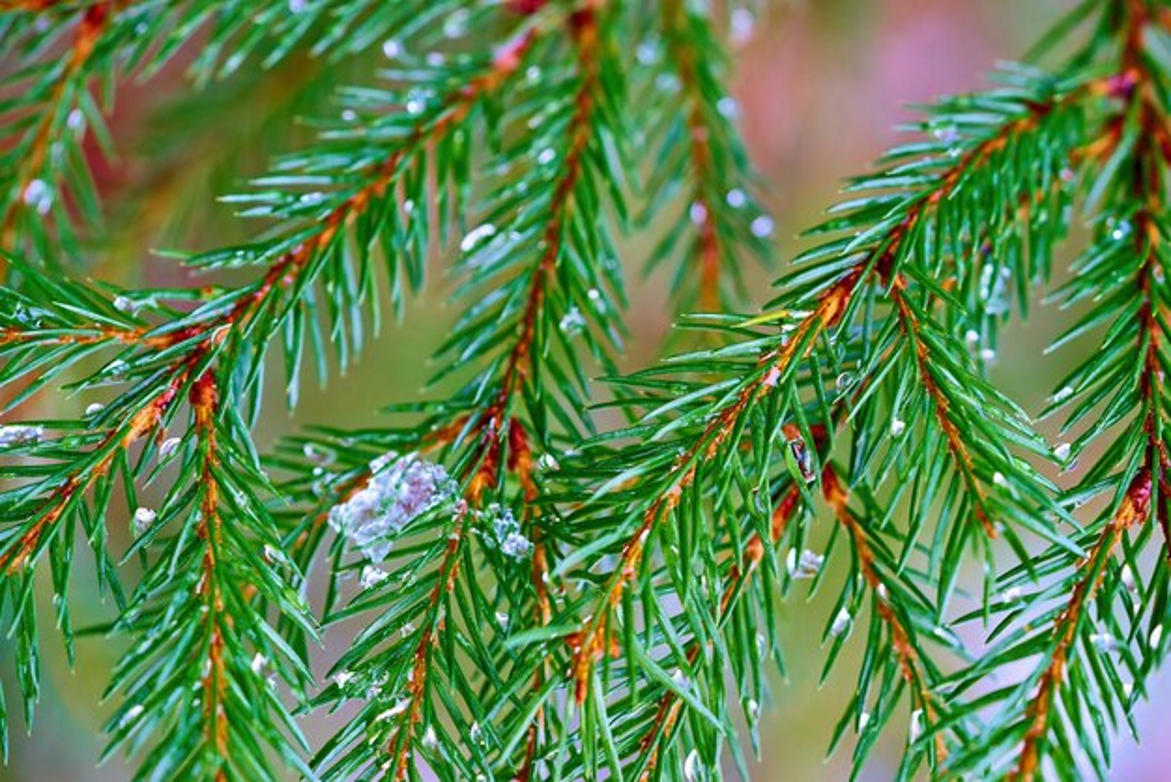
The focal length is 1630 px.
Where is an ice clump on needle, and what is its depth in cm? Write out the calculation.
Location: (391, 502)
Opposite edges: (345, 535), (440, 466)
Apparent size = √((440 - 345)² + (535 - 466)²) = 117 px
Physical size ≈ 2.0 cm
Distance from the camera = focal length × physical size / apparent size = 1630 × 2.0 / 117 = 27.9 cm
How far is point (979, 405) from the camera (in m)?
0.264
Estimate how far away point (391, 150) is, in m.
0.322
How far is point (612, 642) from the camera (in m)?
0.262
